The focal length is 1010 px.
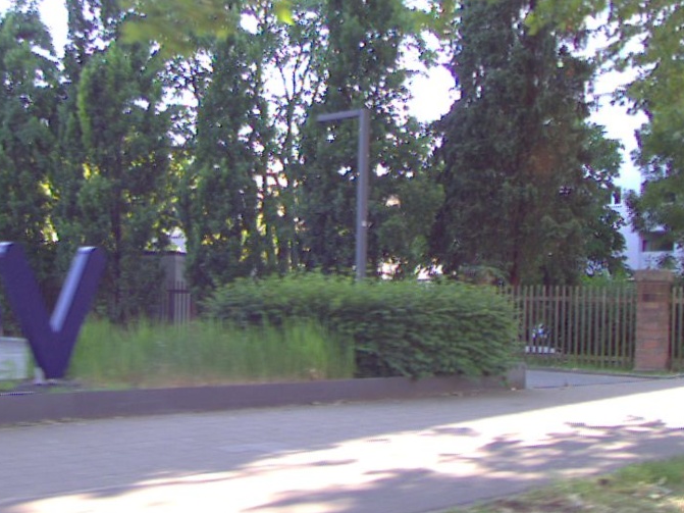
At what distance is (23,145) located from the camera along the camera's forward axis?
2890cm

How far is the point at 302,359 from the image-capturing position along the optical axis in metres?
13.5

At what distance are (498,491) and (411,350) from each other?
293 inches

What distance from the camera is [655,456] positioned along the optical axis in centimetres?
914

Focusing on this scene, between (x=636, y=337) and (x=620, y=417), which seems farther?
(x=636, y=337)

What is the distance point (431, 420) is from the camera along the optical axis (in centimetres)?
1165

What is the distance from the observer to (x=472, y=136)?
27.8m

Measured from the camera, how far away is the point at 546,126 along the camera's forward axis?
27.2 meters

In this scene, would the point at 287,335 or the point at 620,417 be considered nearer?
the point at 620,417

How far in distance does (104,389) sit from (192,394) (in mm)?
1292

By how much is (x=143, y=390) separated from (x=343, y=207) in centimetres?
1266

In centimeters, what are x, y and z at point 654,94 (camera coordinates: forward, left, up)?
(2255, -627, 314)

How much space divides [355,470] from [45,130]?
71.6 ft

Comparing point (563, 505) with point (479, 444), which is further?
point (479, 444)

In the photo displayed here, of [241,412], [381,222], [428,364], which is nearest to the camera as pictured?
[241,412]

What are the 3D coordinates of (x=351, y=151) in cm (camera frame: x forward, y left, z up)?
(2355, -12, 228)

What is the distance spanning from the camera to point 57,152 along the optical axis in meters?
27.7

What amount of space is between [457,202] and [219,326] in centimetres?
1651

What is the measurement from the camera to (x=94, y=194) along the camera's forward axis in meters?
26.8

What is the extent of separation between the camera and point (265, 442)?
9.25 meters

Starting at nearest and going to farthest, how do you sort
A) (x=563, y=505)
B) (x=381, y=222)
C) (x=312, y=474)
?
(x=563, y=505), (x=312, y=474), (x=381, y=222)

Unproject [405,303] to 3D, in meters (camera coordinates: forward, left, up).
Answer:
(14.89, -0.87, -0.65)

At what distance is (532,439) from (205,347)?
4192 mm
